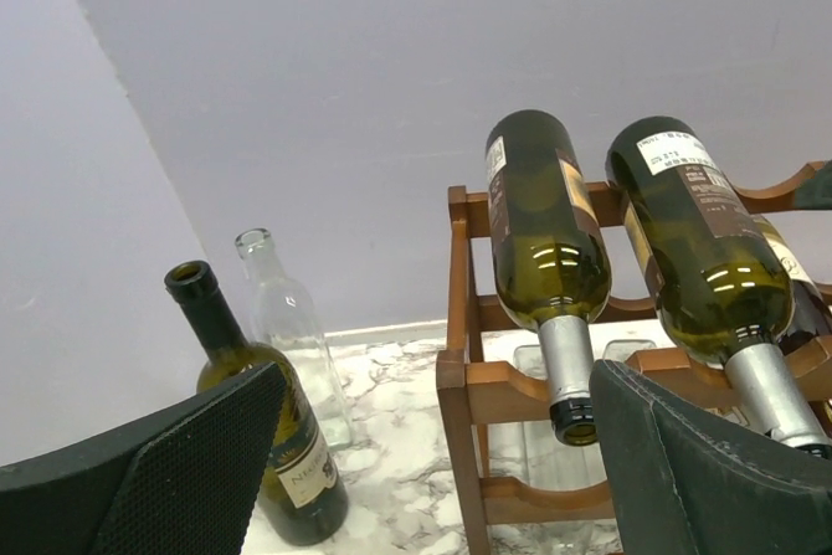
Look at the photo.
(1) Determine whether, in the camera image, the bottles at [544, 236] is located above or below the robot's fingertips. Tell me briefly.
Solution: In the camera image, the bottles at [544, 236] is above the robot's fingertips.
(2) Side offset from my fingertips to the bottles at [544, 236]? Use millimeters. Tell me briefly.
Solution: 60mm right, approximately.
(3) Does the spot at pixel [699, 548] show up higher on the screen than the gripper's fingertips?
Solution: No.
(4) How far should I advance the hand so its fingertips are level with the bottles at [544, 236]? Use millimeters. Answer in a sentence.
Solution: The bottles at [544, 236] are 164mm ahead.
